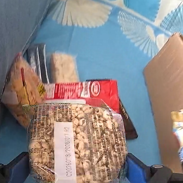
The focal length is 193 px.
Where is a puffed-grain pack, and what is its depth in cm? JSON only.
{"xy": [76, 148], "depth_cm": 12.7}
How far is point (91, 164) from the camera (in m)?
0.123
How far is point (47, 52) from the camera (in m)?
0.357
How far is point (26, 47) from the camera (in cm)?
32.5
